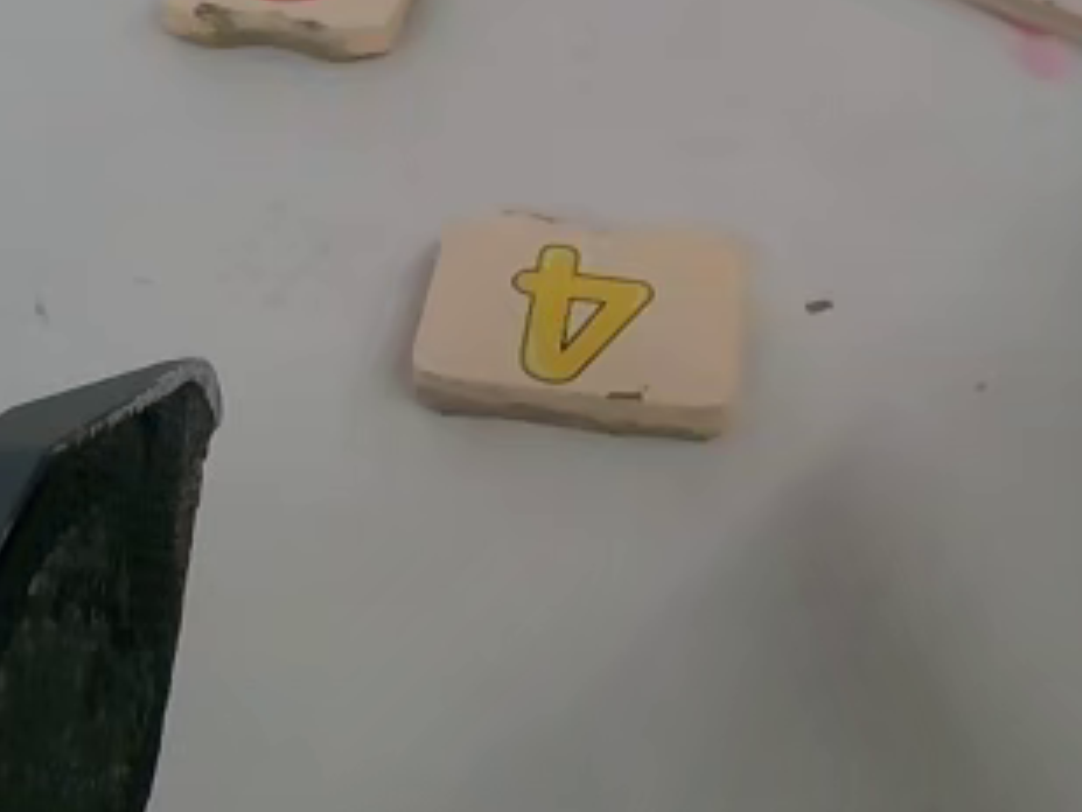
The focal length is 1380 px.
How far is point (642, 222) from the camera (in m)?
0.17
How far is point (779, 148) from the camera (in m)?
0.18
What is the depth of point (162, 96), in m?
0.19
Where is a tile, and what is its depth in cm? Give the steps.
Location: (558, 320)
Endpoints: (425, 309), (742, 339)
Size in the image = √((742 - 425)² + (339 - 309)²) = 318 px
True size ≈ 3.5 cm
Distance = focal length · true size / size in the image = 1380 · 3.5 / 318 = 15.2 cm
